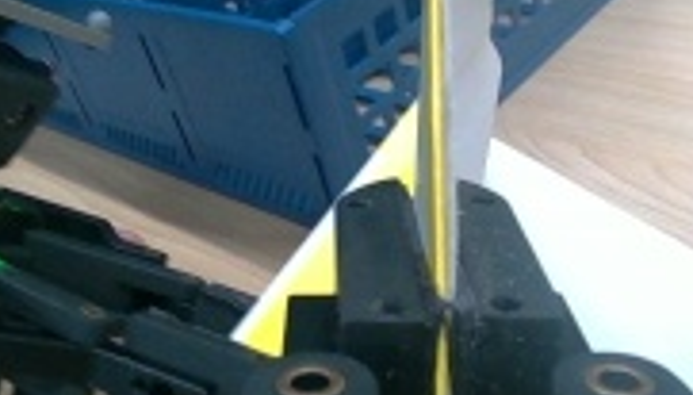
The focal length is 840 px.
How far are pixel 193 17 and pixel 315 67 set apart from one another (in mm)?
49

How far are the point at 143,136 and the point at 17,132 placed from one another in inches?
5.98

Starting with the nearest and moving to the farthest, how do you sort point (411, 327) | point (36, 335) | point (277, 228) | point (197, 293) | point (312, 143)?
point (411, 327), point (36, 335), point (197, 293), point (312, 143), point (277, 228)

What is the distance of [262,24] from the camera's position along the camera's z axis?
0.878 feet

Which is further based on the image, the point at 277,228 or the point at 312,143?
the point at 277,228

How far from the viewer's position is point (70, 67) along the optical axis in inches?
15.07

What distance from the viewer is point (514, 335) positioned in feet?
0.258

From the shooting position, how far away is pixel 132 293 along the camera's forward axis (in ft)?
0.726

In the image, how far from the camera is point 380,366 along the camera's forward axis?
0.258 ft

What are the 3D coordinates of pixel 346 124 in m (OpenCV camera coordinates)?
(0.000, -0.026, 0.293)

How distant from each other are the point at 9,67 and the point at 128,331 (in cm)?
8.3

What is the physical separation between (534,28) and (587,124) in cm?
5.8

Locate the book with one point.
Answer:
[438,70]

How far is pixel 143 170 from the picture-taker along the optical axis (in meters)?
0.393

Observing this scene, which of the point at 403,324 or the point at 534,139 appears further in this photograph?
the point at 534,139

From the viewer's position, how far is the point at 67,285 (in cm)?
21.7

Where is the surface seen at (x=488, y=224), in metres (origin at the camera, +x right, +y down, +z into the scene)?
(0.017, 0.003, 0.103)

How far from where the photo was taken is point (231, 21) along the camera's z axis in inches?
10.86
